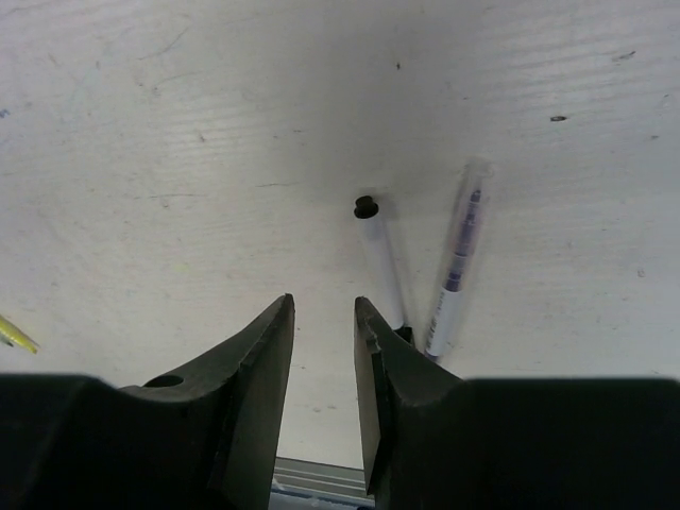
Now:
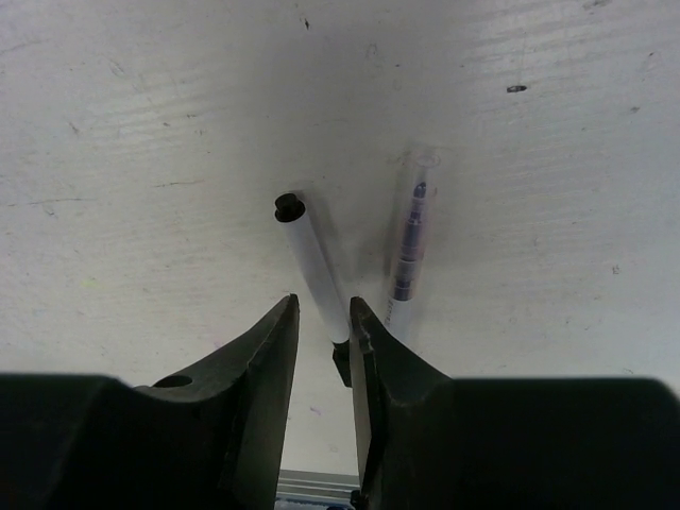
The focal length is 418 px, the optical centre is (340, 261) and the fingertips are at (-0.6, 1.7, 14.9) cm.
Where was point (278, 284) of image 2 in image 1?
[346, 274]
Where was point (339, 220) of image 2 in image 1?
[406, 220]
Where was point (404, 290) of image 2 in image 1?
[455, 282]
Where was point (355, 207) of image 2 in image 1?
[420, 209]
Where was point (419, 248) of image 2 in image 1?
[470, 245]
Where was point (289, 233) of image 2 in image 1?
[362, 229]
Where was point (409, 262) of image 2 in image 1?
[461, 257]
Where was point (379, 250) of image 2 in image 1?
[437, 247]
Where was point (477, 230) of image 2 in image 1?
[521, 232]
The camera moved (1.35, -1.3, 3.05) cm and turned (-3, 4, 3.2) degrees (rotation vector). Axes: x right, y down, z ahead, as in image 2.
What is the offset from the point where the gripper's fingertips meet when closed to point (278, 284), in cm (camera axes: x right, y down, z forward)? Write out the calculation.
Match in image 1: (346, 274)
Lens distortion: small
Corrected for the turn = (346, 274) rotated by (3, -4, -3.2) degrees = (317, 253)
Shift in x = 317 - 278 = 39 px
Pixels from centre = 317 - 340 = -23 px
Depth = (focal length · move right - pixels from centre · move ahead) / shift = (418 · 1.35 - (-23) · 3.05) / 39 = (564.3 - (-70.15)) / 39 = 634.45 / 39 = 16.3 cm
Right of the camera = (x - centre x) · depth / focal length = (278 - 340) · 16.3 / 418 = -2.4 cm
Down from the camera = (y - centre y) · depth / focal length = (284 - 261) · 16.3 / 418 = 0.9 cm
From the fingertips = (right, down, depth) - fingertips = (-2.4, 0.9, 16.3) - (-0.6, 1.7, 14.9) = (-1.8, -0.8, 1.4) cm
Between the fingers? maybe
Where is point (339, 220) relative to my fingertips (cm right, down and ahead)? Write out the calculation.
Match in image 1: (406, 220)
Lens distortion: small
Corrected for the turn = (406, 220) rotated by (3, -4, -3.2) degrees = (374, 195)
Shift in x = 374 - 339 = 35 px
Pixels from centre = 374 - 340 = 34 px
Depth = (focal length · move right - pixels from centre · move ahead) / shift = (418 · 1.35 - 34 · 3.05) / 35 = (564.3 - 103.7) / 35 = 460.6 / 35 = 13.2 cm
Right of the camera = (x - centre x) · depth / focal length = (339 - 340) · 13.2 / 418 = 0.0 cm
Down from the camera = (y - centre y) · depth / focal length = (220 - 261) · 13.2 / 418 = -1.3 cm
From the fingertips = (right, down, depth) - fingertips = (0.0, -1.3, 13.2) - (-0.6, 1.7, 14.9) = (0.6, -3.0, -1.7) cm
Between the fingers? no
